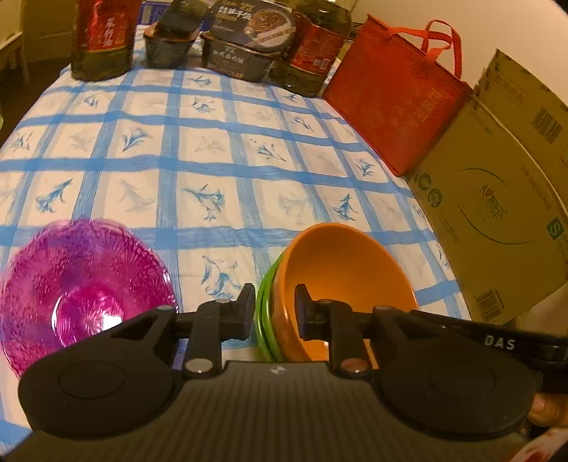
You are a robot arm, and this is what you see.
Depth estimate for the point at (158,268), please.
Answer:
22.1 centimetres
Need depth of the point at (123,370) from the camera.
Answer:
5.1 centimetres
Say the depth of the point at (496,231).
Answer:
36.7 centimetres
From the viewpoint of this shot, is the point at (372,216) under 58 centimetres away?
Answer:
yes
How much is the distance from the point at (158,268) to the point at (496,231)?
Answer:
53.7 centimetres
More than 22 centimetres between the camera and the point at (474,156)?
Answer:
yes
